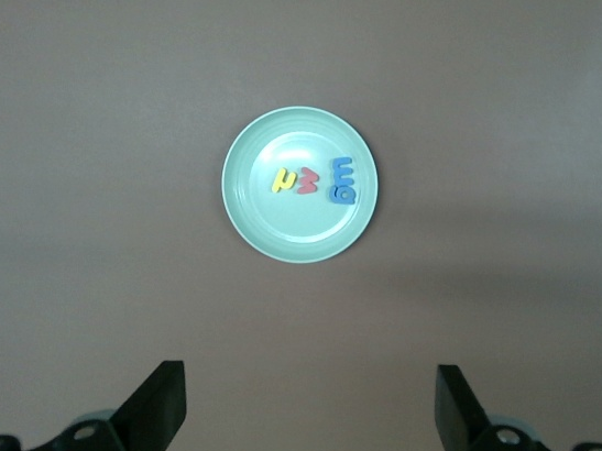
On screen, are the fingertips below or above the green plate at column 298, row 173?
below
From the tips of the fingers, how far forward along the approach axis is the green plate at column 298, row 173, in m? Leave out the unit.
0.41
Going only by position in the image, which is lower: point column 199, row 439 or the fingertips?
point column 199, row 439
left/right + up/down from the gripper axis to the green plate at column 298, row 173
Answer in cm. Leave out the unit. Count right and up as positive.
[-4, 9]
